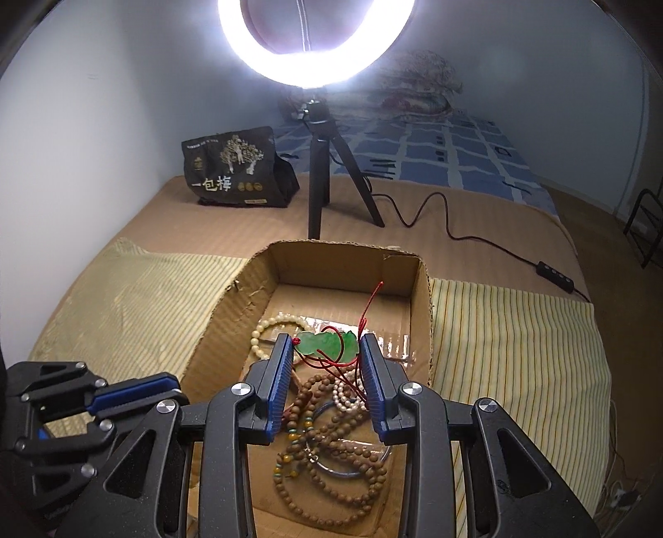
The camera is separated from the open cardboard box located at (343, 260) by twenty-five centimetres.
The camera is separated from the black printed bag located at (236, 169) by forty-one centimetres.
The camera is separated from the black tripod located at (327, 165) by twenty-nine centimetres.
